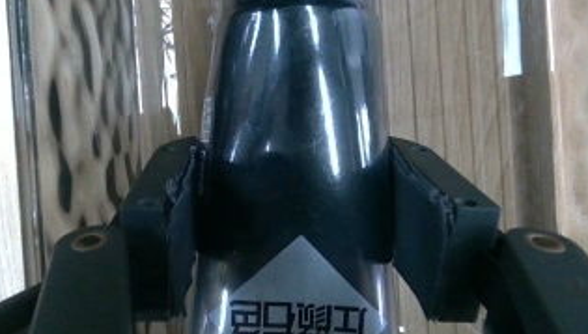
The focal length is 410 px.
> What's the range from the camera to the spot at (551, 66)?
15.2 centimetres.
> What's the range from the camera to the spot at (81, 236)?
6.6 centimetres.
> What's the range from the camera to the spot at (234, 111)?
8.4 centimetres.
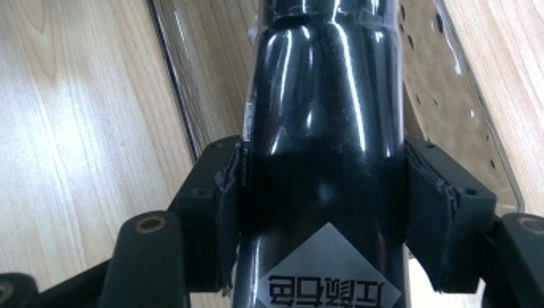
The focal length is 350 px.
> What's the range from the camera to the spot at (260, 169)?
8.6 centimetres.
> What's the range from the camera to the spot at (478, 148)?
18.9 centimetres.
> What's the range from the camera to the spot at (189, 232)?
7.2 centimetres.
